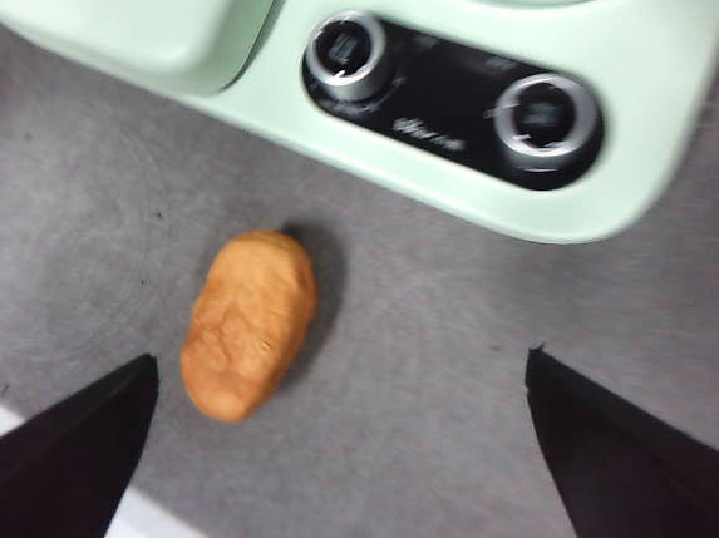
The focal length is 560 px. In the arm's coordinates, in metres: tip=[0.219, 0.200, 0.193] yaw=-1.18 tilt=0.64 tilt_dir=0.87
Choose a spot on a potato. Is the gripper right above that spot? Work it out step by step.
Potato: pixel (250, 324)
Spot straight below the gripper: (449, 356)
Error right in the picture ≈ -0.085 m
Error up in the picture ≈ 0.014 m
Picture right, in the arm's axes = (cos(yaw), sin(yaw)) = (cos(-1.18), sin(-1.18)) = (0.381, -0.925)
Picture up, in the arm's axes = (-sin(yaw), cos(yaw)) = (0.925, 0.381)
Move = error right * picture right + error up * picture up = -0.085 * (0.381, -0.925) + 0.014 * (0.925, 0.381) = (-0.019, 0.084) m
New position = tip + move = (0.219, 0.200) + (-0.019, 0.084) = (0.200, 0.284) m
Length of the move = sqrt((-0.019)^2 + 0.084^2) = 0.086 m
Lined up (within 0.02 m)? 0.086 >= 0.02, so no
